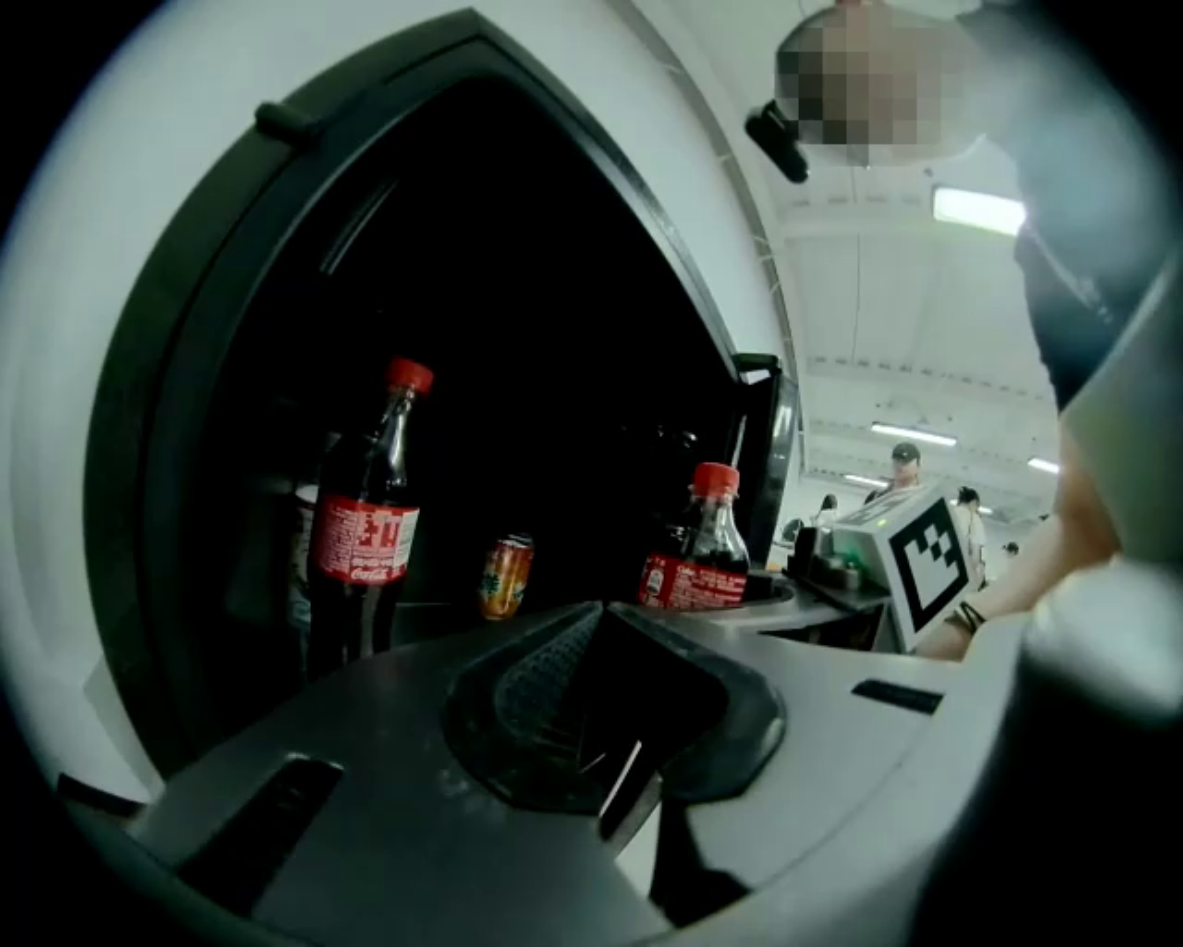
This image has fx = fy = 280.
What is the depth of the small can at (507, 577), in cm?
34.8
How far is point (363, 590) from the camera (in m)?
0.117
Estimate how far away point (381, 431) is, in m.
0.127
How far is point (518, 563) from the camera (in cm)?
33.7
